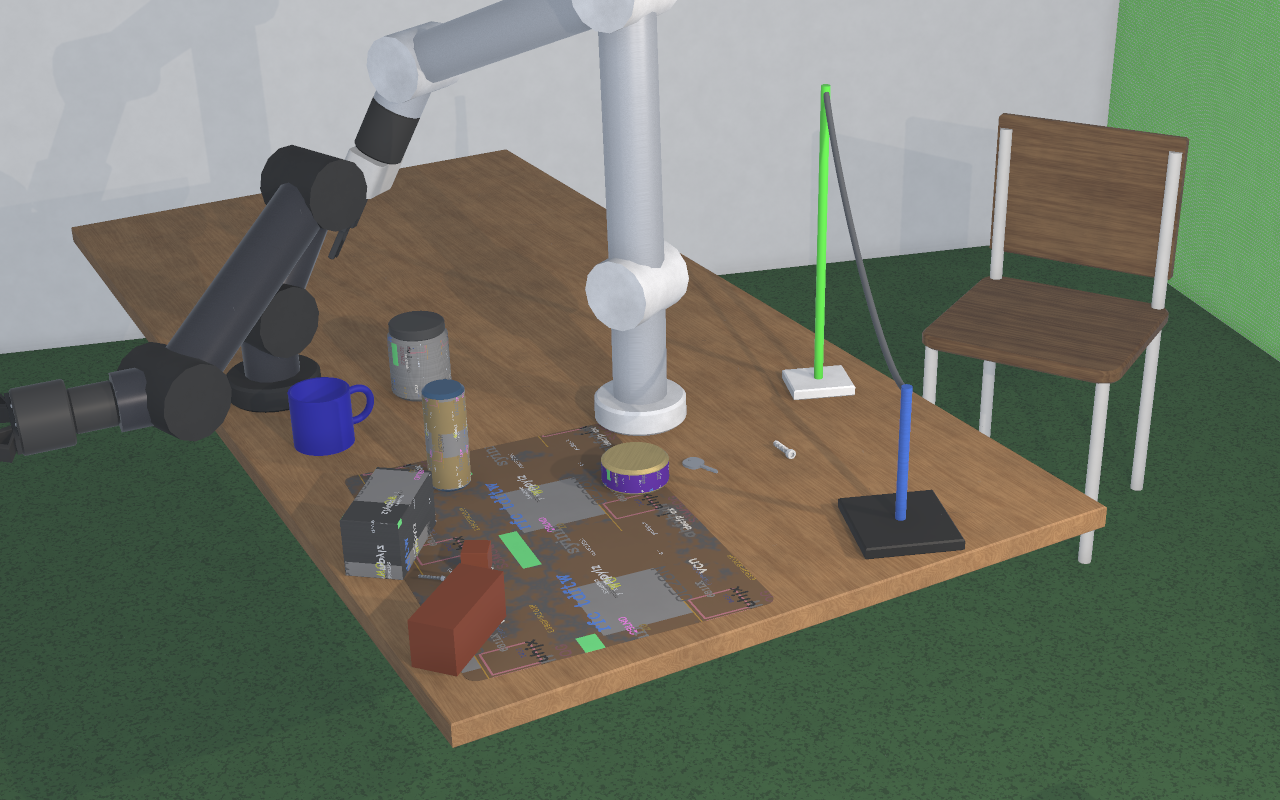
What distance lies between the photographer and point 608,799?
303.1cm

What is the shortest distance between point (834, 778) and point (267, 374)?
1.332 metres

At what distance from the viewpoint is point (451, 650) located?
5.761 ft

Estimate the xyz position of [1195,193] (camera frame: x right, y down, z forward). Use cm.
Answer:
(161.1, -59.9, 495.4)

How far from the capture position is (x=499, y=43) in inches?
87.34

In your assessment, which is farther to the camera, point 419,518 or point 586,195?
point 586,195

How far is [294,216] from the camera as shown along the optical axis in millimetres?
2278

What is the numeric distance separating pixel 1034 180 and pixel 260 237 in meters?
2.148

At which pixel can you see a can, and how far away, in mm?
(446,434), 2092 mm

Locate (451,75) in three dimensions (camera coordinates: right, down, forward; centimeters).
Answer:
(-25.9, -44.6, 234.7)

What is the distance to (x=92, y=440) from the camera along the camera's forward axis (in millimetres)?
4366

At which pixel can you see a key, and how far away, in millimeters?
(697, 464), 2175 millimeters

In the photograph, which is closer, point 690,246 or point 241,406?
point 241,406

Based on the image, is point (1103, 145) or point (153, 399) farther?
point (1103, 145)

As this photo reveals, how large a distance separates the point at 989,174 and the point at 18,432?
12.786 feet

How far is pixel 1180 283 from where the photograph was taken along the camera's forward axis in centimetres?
509.6

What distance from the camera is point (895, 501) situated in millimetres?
2053

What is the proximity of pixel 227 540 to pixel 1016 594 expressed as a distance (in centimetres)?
176.0

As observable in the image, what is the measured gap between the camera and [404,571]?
1945 millimetres
